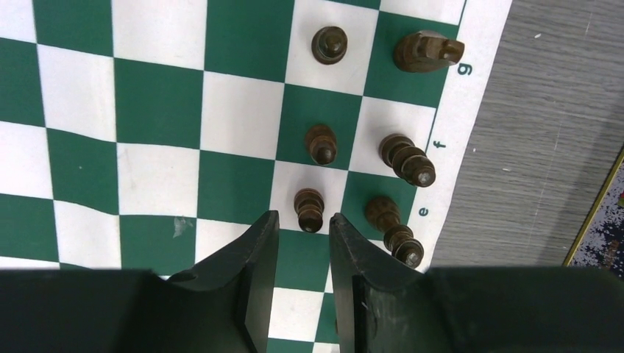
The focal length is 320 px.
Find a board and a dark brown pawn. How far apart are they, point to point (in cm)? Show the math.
Board: pixel (165, 95), depth ~ 14.4 cm
Dark brown pawn: pixel (308, 198), depth ~ 15.5 cm
Gap in the image plane ~ 8.0 cm
Depth gap = 15.5 - 14.4 = 1.1 cm
Distance = sqrt(gap in the image plane**2 + depth gap**2) = sqrt(8.0**2 + 1.1**2) = 8.1 cm
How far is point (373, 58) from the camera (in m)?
0.14
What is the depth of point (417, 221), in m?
0.17
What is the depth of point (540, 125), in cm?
15.9
